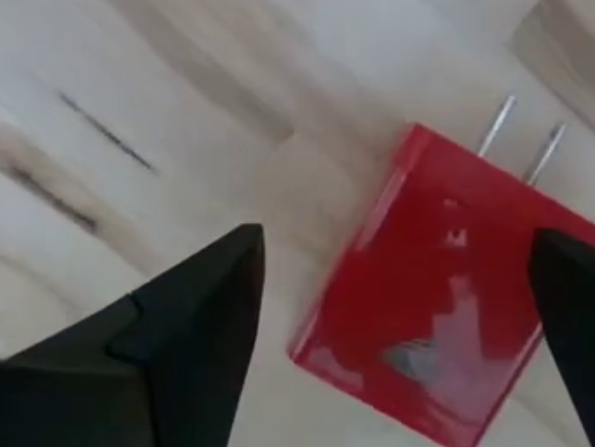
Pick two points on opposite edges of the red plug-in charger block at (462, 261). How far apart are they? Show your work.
Real size: about 6.0 cm
Endpoints: (378, 409), (510, 177)
Apparent size = sqrt((510 - 378)^2 + (409 - 177)^2) = 267 px
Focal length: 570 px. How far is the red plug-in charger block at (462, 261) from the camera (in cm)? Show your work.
Distance = focal length * real size / apparent size = 570 * 6.0 / 267 = 12.8 cm
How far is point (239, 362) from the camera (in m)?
0.090
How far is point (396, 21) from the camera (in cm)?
14.3
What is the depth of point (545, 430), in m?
0.148
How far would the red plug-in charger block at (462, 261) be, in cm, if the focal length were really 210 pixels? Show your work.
Distance = focal length * real size / apparent size = 210 * 6.0 / 267 = 4.7 cm
